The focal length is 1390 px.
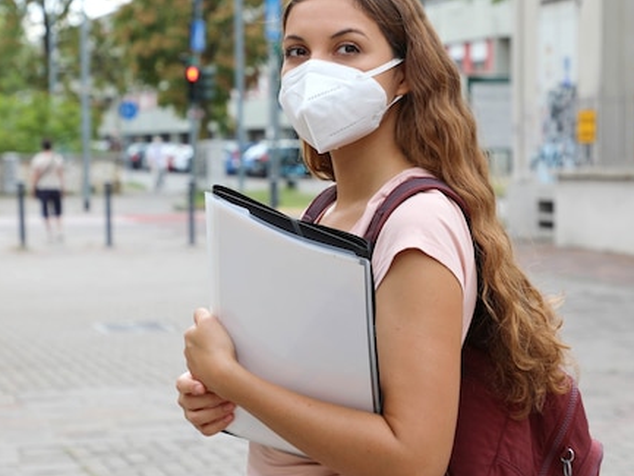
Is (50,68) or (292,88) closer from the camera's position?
(292,88)

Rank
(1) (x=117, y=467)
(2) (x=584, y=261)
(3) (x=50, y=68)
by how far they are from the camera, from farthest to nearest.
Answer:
1. (3) (x=50, y=68)
2. (2) (x=584, y=261)
3. (1) (x=117, y=467)

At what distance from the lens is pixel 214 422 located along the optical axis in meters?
2.07

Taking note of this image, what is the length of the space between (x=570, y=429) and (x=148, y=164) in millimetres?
66562

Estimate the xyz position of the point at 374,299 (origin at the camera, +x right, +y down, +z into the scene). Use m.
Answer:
(0.08, 0.08, 1.92)

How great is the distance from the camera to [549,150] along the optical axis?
2104 cm

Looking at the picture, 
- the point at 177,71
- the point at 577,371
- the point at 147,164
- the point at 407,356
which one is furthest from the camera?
the point at 147,164

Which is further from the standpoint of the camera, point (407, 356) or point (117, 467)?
point (117, 467)

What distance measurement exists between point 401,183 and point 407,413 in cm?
35

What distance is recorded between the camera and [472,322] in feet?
6.89

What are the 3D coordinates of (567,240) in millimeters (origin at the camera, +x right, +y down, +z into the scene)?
(3587, 41, 20061)

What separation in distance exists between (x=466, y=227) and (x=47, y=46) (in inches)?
2214

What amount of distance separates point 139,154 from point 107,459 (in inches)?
2580

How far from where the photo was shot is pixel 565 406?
7.00ft

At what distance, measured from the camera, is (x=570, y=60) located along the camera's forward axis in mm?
20538

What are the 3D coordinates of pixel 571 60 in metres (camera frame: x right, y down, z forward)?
(3.74, -2.60, 20.51)

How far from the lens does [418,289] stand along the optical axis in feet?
6.22

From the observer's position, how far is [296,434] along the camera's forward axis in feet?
6.38

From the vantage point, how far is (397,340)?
6.20 feet

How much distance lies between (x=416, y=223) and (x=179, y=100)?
42411mm

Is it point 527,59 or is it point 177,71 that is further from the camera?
point 177,71

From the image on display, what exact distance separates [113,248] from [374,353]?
764 inches

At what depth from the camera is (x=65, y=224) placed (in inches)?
1083
